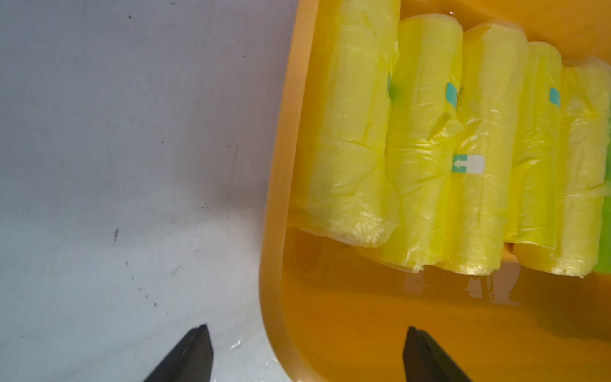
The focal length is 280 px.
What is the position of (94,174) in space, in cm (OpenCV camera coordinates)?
(-10.4, -0.8, 14.4)

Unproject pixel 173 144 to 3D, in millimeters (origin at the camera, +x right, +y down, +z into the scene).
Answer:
(-70, -24, 155)

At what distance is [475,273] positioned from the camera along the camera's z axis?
0.509ft

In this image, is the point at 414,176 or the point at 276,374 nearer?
the point at 414,176

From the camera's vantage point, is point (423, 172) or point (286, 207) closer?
point (286, 207)

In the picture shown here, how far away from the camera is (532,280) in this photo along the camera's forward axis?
232 millimetres

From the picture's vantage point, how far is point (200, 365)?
8.4cm

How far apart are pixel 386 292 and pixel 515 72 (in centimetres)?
15.2

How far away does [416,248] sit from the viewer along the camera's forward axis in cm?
13.9

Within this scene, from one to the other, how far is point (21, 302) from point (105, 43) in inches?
4.80

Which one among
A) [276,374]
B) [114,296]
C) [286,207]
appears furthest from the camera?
[276,374]

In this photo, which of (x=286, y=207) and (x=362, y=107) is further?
(x=362, y=107)

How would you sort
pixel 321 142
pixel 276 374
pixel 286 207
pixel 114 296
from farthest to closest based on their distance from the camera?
pixel 276 374 > pixel 114 296 > pixel 321 142 > pixel 286 207

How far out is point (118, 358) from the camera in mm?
145

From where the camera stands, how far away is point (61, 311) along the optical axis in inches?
5.47

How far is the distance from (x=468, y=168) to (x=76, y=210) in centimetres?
20.5

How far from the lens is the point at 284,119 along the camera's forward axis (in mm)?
103

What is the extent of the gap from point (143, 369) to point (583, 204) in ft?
0.935

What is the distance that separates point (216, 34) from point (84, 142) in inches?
3.41

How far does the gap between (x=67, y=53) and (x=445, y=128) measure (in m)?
0.192

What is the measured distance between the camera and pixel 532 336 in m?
0.198

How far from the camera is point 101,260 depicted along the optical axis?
144 mm

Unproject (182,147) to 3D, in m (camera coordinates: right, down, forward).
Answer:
(-0.066, -0.022, 0.156)
